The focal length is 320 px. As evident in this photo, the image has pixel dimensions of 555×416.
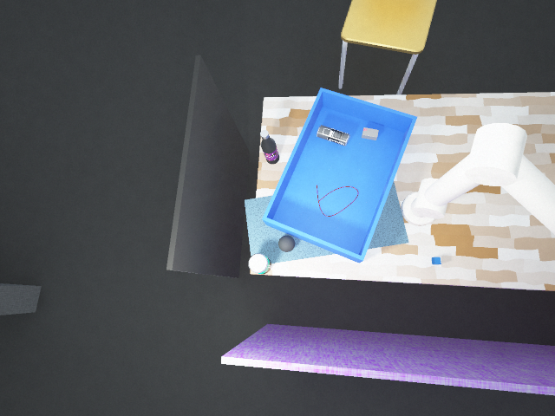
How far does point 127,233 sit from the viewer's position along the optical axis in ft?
6.913

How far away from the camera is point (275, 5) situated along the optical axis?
2404mm

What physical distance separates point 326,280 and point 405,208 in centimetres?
79.0

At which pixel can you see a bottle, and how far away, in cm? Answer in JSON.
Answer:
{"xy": [269, 147], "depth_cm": 125.1}

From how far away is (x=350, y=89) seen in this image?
2.160 metres

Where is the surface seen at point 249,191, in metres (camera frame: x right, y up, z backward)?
(-0.182, 0.104, -2.072)

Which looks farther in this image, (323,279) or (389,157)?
(323,279)

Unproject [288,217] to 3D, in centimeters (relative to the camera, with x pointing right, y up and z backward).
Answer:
(4.5, -4.1, -132.9)

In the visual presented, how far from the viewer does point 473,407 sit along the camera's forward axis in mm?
1641

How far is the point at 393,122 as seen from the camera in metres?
1.321

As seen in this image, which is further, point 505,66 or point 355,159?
point 505,66

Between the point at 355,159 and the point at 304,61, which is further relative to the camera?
the point at 304,61

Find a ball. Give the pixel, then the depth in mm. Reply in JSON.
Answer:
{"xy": [286, 243], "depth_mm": 1240}

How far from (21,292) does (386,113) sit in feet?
7.475

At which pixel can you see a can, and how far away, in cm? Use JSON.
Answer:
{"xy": [333, 135], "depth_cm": 133.8}

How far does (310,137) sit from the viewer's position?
4.606ft

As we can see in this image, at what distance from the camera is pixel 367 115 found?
4.436ft

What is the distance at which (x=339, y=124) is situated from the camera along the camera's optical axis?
1.402 meters

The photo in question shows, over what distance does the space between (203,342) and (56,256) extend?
1156mm

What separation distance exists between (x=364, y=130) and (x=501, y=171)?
2.338 ft
